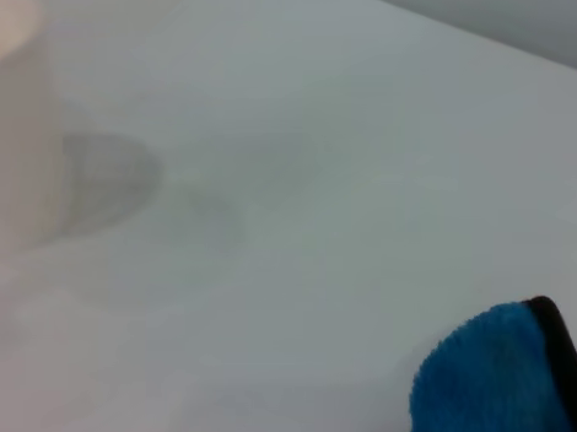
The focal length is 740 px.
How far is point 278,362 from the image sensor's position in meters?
0.248

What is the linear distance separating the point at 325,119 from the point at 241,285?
0.355 feet

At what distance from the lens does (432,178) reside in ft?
1.022

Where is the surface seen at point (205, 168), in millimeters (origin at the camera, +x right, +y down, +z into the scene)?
(-37, -21, 332)

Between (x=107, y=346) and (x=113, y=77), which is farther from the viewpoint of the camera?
(x=113, y=77)

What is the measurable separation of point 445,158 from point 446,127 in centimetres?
2.4

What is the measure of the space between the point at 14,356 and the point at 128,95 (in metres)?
0.162

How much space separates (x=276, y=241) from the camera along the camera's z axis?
0.292 m

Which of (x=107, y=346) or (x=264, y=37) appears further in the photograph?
(x=264, y=37)

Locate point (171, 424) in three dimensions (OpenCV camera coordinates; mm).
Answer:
(-37, 65, 236)

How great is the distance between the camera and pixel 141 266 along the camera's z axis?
0.291 metres

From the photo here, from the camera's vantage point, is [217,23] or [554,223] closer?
[554,223]

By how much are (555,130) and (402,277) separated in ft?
0.376

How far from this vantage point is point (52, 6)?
462 millimetres

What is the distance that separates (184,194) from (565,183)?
159mm

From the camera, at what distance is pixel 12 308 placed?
28.2 cm

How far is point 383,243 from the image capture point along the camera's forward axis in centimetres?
28.5

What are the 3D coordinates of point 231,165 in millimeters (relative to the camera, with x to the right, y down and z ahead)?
(-25, -23, 332)

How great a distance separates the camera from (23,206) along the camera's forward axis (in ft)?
0.982

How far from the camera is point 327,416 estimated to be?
0.232 metres

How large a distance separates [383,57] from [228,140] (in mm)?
101
